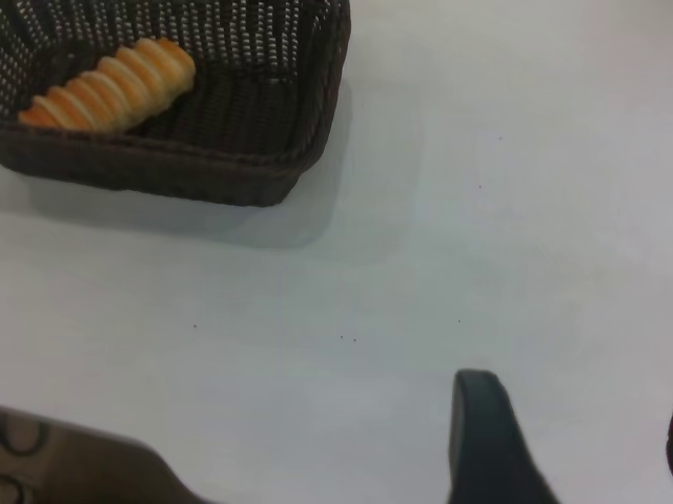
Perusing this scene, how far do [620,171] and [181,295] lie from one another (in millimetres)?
373

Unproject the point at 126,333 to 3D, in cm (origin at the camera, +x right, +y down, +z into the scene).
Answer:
(-14.6, 5.4, 45.9)

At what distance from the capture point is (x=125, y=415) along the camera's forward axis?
16.91 inches

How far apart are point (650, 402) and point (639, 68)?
327mm

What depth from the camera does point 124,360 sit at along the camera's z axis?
44.9 cm

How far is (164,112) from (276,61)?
10.8cm

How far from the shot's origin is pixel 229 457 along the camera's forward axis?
0.417 m

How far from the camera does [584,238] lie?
0.506m

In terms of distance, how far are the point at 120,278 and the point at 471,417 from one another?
41.8cm

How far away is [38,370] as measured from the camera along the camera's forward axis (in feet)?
1.458

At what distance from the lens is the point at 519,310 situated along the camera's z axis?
47.3cm

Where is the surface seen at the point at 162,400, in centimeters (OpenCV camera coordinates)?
(-11.4, 9.7, 43.5)

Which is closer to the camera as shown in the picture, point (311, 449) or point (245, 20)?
point (311, 449)

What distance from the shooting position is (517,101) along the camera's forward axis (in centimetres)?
57.8

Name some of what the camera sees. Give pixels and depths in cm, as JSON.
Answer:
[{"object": "basket", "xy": [263, 159], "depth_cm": 42.7}, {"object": "bread", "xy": [110, 84], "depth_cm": 51.2}]

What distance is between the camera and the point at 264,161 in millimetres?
426

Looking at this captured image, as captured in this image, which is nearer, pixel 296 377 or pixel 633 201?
pixel 296 377
